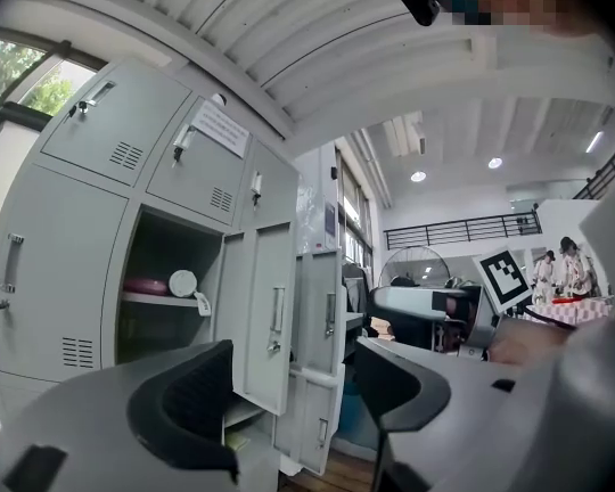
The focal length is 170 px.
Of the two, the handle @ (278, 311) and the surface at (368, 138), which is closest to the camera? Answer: the handle @ (278, 311)
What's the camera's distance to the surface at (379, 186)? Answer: 221.0 inches
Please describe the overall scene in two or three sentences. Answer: The view shows an indoor space with a bank of pale grey metal lockers on the left, some of which have their doors open. Two dark-padded gripper jaws extend into the foreground, and a black railing runs along an upper level in the background. The ceiling is white, and windows admit daylight.
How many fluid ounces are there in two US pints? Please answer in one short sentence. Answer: There are 32 US fluid ounces in two US pints.
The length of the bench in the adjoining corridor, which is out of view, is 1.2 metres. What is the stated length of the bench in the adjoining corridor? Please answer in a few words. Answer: 1.2 metres.
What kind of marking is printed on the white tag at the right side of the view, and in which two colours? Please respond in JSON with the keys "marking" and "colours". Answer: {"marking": "square fiducial-style pattern", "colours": ["black", "white"]}
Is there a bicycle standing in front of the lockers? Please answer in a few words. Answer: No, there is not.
